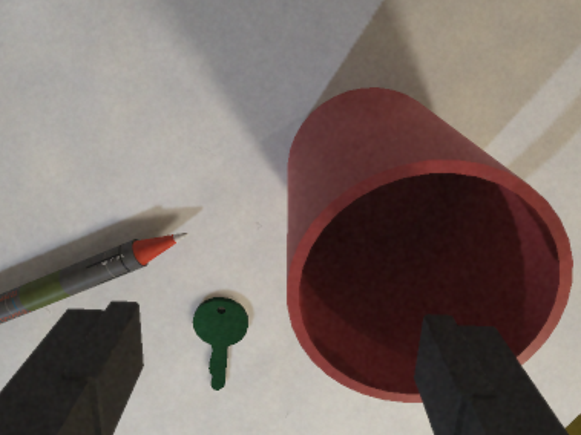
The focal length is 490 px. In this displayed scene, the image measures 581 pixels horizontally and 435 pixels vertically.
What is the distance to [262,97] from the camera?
0.642 feet

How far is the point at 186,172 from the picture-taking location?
20.8 centimetres

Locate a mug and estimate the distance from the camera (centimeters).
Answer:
(411, 242), 20.1 centimeters

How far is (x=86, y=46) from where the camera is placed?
0.187m

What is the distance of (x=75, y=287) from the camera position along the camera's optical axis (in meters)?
0.216

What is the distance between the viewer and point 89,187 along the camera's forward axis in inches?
8.31

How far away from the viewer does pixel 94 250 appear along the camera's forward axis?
0.224m

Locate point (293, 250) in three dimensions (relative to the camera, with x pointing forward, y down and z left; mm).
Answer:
(117, 8, -1)

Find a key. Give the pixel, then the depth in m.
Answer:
[219,333], 0.239 m

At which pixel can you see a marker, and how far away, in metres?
(57, 285), 0.216 metres

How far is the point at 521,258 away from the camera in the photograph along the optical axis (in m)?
0.136

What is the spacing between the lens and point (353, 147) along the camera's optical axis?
12.9cm
